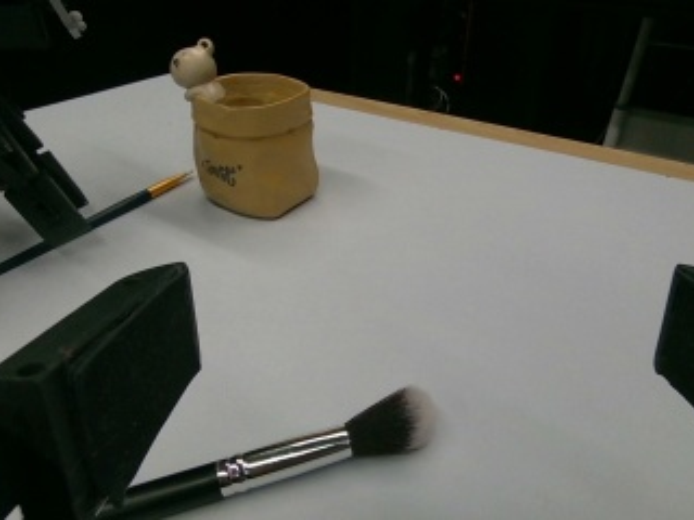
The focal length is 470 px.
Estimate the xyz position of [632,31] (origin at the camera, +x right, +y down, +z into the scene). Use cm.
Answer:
(87.4, -70.2, 137.1)

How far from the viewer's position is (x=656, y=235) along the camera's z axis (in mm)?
288

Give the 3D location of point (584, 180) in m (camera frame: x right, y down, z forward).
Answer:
(0.185, -0.062, 0.353)

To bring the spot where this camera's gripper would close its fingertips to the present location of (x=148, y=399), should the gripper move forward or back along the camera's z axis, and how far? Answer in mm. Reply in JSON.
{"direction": "back", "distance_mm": 36}

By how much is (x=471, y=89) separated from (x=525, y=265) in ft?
5.976

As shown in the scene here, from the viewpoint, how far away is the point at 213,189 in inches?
12.79

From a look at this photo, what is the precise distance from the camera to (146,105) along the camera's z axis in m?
0.535

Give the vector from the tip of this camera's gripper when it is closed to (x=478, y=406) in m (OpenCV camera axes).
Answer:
(0.037, 0.054, 0.079)

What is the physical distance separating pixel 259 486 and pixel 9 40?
250mm

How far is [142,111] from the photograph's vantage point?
517 mm

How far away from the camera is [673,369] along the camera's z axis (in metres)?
0.082

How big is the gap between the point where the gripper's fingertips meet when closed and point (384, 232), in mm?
193

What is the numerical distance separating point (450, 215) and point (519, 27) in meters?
1.557

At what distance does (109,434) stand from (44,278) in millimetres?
253

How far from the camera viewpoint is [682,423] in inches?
6.93

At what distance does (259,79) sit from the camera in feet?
1.097

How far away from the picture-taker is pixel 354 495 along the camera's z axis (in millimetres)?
163

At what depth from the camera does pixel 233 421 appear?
7.53 inches

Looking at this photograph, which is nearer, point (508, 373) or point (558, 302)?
point (508, 373)

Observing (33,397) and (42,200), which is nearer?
(33,397)

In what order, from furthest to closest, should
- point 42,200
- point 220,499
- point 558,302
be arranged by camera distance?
1. point 42,200
2. point 558,302
3. point 220,499

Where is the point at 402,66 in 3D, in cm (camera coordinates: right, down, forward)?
(19.1, -66.3, 159.6)

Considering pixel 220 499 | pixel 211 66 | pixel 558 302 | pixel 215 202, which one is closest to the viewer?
pixel 220 499

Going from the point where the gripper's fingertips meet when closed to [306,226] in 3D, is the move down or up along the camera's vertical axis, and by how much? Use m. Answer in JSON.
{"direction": "up", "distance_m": 0.029}

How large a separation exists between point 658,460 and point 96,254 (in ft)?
1.002

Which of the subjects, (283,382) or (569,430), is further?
(283,382)

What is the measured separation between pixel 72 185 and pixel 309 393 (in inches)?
8.73
